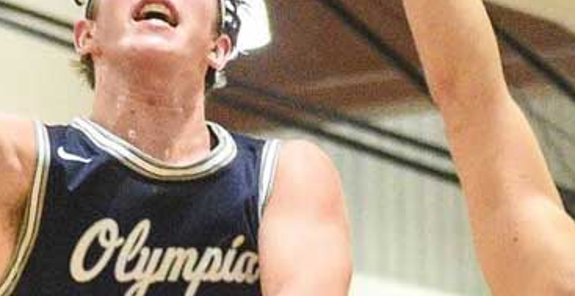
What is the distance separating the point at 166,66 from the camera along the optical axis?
7.87 m

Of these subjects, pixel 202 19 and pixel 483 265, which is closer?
pixel 483 265

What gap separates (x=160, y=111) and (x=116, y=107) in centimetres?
8

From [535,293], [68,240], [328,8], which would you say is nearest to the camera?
[535,293]

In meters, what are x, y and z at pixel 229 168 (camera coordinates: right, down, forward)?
(-0.11, 0.04, 7.80)

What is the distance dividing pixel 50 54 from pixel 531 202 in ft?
52.1

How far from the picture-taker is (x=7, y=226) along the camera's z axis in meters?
7.51

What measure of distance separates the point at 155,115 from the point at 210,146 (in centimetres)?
14

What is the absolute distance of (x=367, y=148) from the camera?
790 inches

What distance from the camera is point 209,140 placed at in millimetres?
7956

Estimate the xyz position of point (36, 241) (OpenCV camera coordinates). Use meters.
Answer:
(-0.44, 0.17, 7.49)

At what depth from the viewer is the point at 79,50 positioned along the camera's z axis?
808 cm

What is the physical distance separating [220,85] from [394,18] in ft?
40.2

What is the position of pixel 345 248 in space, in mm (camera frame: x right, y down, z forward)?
(103, 179, 7626)

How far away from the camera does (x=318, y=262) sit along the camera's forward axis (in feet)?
24.5

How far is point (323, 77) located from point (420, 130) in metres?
2.90

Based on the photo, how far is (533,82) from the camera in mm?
22739

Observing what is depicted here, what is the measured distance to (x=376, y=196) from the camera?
24.4 metres

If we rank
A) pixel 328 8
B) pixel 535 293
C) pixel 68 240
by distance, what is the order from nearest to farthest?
pixel 535 293, pixel 68 240, pixel 328 8

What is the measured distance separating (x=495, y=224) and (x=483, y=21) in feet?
0.92

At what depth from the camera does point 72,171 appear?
24.9ft

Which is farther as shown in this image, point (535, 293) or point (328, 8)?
point (328, 8)

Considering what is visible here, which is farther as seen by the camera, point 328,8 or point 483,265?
point 328,8
